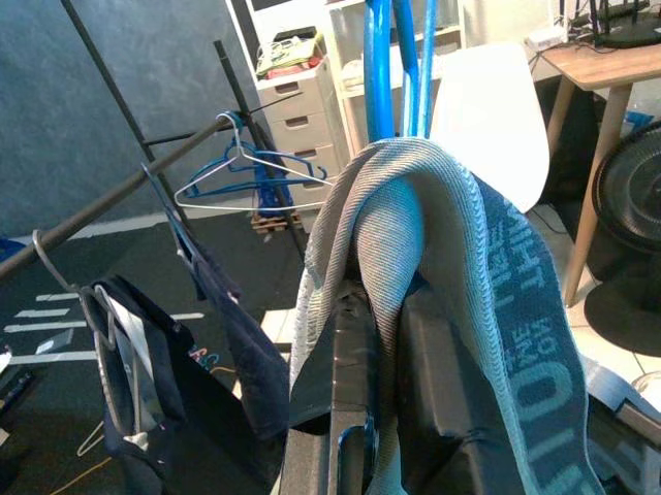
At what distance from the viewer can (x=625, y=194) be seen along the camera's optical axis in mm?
962

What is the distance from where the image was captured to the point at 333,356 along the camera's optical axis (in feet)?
0.230

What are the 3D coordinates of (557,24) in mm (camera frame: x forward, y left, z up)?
(1214, -653, 647)

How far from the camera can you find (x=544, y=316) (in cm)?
11.6

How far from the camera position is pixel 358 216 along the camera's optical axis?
0.089m

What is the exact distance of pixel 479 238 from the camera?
92mm

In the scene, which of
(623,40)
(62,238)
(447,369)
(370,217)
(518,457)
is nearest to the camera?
(447,369)

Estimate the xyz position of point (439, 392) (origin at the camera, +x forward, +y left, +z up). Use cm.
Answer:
(6.3, -1.6, -2.2)

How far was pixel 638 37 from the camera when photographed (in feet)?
3.230

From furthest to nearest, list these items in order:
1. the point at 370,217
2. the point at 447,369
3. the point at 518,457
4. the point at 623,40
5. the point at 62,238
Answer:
the point at 623,40
the point at 62,238
the point at 518,457
the point at 370,217
the point at 447,369

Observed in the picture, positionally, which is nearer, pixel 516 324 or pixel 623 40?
pixel 516 324

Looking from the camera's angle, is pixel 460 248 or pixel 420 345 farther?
pixel 460 248

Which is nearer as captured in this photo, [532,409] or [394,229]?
[394,229]

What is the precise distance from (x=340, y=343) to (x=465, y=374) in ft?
0.069

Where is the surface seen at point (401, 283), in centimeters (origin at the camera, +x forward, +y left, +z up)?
(8.3, -1.3, -0.7)

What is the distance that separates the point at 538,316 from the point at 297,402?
0.263 feet

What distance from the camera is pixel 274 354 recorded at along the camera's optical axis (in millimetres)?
683

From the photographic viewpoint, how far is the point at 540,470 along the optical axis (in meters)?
0.123

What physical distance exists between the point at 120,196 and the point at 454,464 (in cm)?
61.6

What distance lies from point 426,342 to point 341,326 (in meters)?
0.015

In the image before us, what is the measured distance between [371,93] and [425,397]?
0.082 m

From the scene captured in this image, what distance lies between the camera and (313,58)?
5.321 feet

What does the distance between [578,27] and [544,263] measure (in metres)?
1.373
